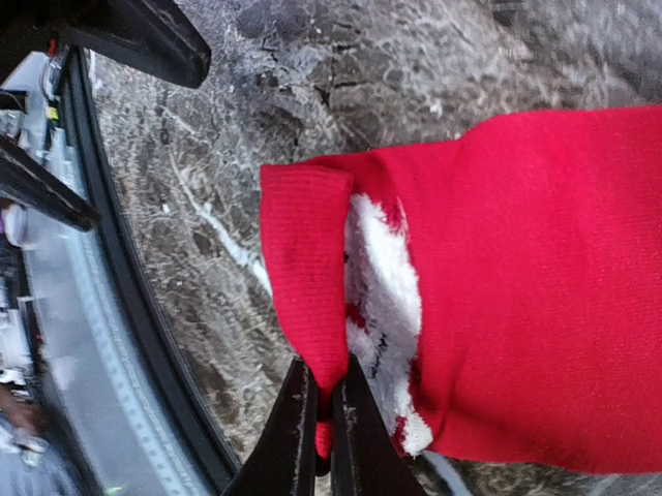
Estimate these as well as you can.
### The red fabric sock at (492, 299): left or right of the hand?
Right

